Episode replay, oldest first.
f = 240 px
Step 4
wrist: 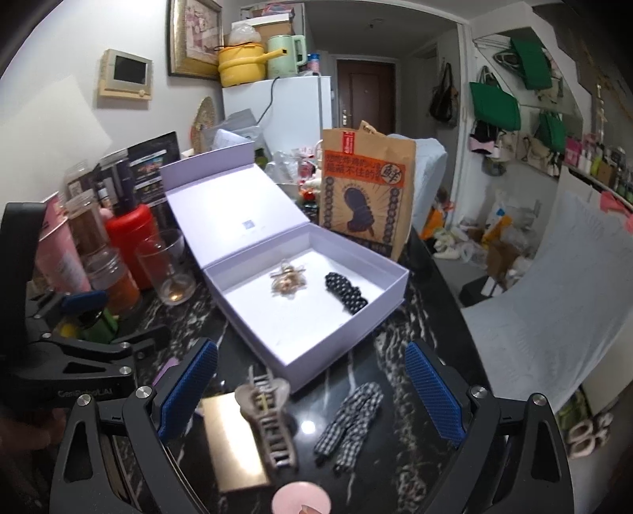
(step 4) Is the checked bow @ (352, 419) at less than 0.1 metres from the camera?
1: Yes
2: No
2
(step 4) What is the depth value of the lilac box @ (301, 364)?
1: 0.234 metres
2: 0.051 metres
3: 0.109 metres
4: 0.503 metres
1
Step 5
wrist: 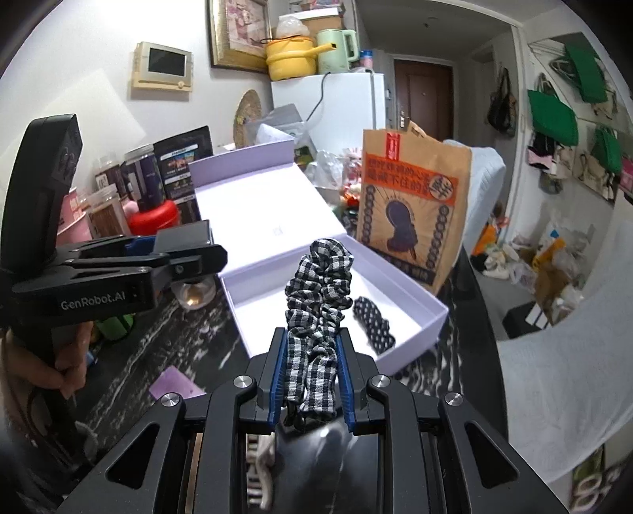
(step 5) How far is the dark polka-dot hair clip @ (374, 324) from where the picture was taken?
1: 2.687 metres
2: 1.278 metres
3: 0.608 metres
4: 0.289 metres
4
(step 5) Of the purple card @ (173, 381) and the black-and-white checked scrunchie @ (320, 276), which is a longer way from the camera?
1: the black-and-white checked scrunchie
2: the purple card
2
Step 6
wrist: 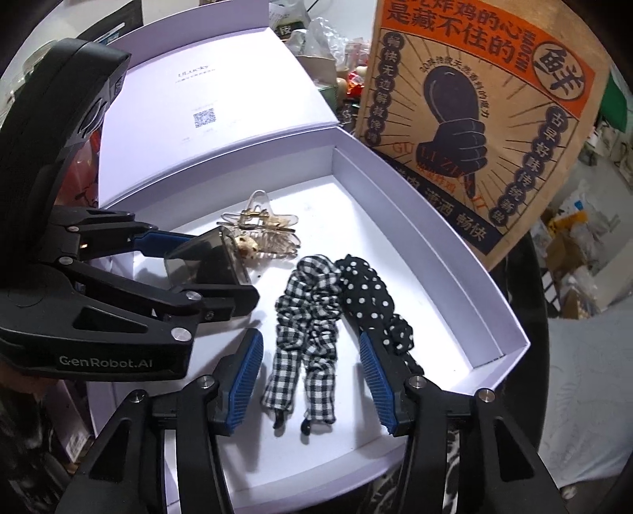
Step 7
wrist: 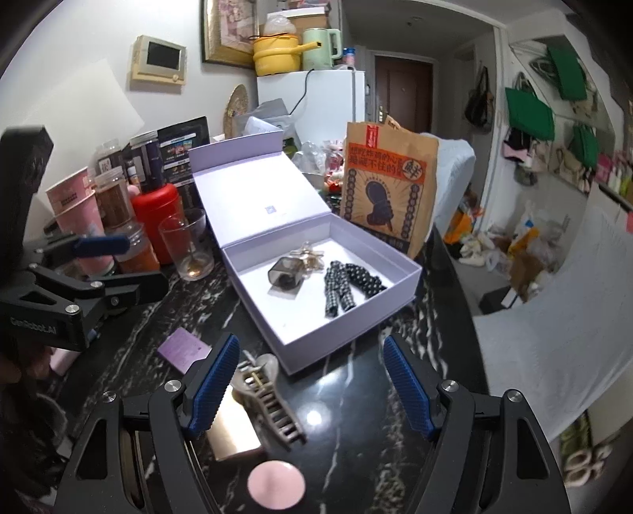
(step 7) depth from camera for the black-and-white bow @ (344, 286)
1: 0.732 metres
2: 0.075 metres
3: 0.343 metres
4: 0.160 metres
3
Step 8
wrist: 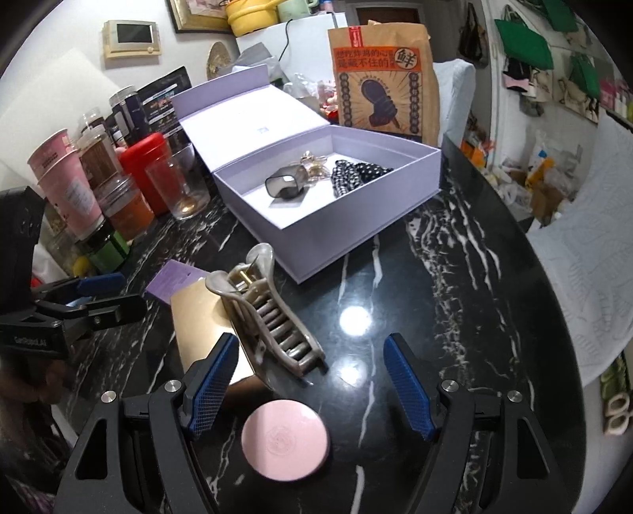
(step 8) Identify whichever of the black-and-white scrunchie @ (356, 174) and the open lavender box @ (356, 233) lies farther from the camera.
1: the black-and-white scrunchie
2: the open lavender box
1
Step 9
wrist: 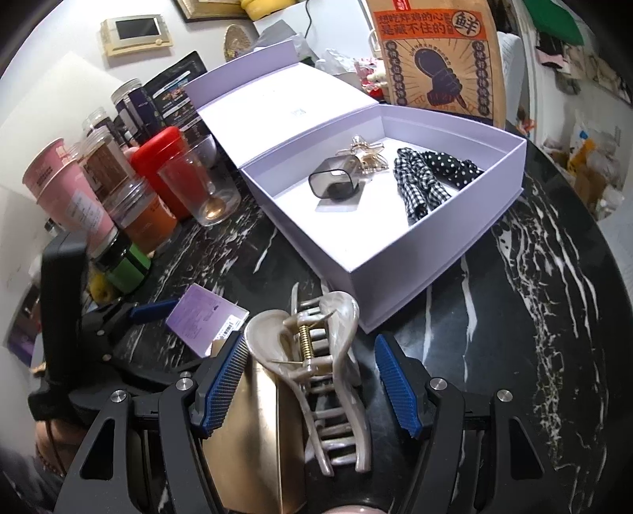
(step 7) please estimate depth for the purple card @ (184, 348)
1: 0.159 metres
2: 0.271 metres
2
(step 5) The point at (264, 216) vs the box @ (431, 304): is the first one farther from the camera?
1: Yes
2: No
1
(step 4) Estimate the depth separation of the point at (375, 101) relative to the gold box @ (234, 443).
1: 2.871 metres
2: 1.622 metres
1
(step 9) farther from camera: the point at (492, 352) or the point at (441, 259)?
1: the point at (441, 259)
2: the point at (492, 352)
1
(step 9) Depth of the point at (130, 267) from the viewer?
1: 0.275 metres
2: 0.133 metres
1
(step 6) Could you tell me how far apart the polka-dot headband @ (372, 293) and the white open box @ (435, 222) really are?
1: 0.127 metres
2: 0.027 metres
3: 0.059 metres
3
